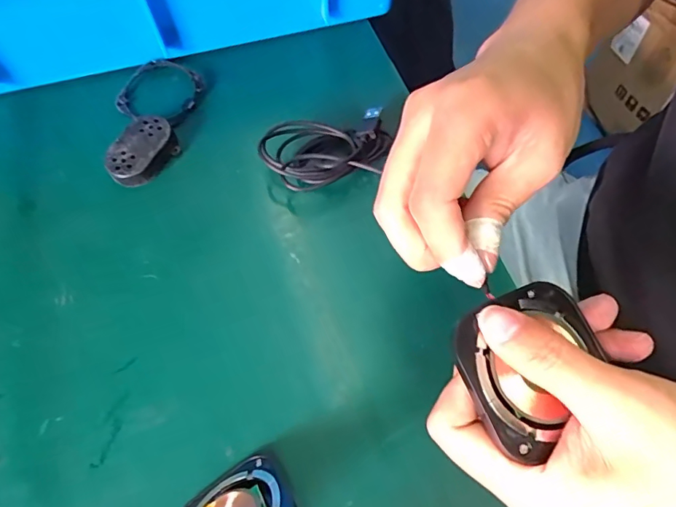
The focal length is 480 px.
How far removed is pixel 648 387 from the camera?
156 mm

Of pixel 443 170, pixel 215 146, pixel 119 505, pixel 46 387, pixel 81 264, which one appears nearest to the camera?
pixel 443 170

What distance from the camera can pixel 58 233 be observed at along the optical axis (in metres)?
0.321

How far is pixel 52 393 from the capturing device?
0.271 metres

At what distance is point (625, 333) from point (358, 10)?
324 millimetres

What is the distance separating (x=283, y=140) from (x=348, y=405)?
7.20 inches

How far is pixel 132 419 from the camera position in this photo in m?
0.265

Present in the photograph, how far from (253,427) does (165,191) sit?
0.175 metres

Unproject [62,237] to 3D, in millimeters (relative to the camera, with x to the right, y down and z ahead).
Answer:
(-185, -11, 320)

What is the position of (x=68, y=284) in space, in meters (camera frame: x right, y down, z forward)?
(-0.170, 0.020, 0.301)

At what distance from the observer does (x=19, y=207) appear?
0.330 metres

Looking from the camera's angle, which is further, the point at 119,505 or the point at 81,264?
the point at 81,264

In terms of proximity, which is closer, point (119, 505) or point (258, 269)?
point (119, 505)

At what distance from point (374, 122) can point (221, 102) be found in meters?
0.129

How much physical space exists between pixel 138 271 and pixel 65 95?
178 mm

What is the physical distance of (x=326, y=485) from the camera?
0.253 metres

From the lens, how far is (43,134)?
362 mm

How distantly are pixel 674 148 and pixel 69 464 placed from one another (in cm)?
39.6

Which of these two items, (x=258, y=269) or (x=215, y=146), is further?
(x=215, y=146)

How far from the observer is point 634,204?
1.045 feet

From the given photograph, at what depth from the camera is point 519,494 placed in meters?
0.171

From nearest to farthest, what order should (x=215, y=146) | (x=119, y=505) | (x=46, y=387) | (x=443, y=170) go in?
(x=443, y=170) < (x=119, y=505) < (x=46, y=387) < (x=215, y=146)

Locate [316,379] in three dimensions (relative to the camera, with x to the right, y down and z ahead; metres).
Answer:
(-0.013, 0.075, 0.281)
